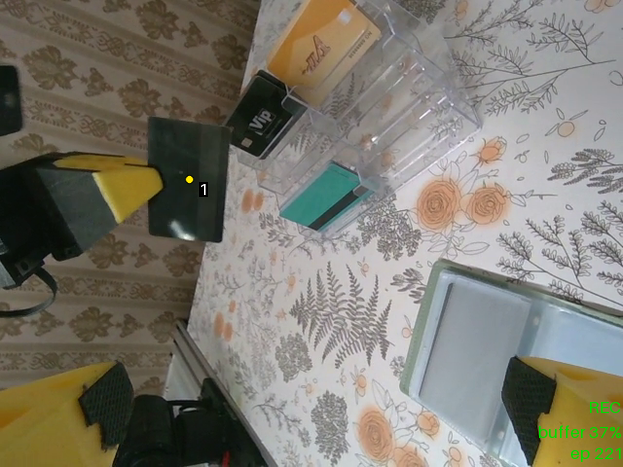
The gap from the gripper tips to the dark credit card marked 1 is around 0.199 m.
